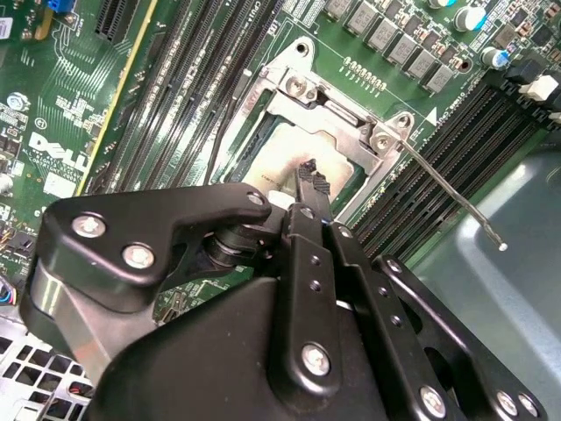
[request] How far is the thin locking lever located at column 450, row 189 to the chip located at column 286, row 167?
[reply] 8.0 centimeters
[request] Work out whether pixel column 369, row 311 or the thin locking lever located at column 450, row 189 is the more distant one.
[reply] the thin locking lever located at column 450, row 189
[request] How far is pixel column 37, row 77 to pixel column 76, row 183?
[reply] 5.0 centimeters
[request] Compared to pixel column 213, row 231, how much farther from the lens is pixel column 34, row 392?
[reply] 10.8 centimeters
